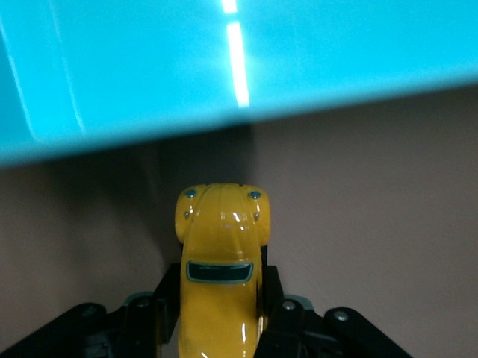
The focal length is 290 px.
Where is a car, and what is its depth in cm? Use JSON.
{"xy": [219, 275], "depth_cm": 12.6}
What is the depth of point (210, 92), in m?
0.167
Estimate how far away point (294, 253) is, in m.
0.185
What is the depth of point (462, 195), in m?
0.195
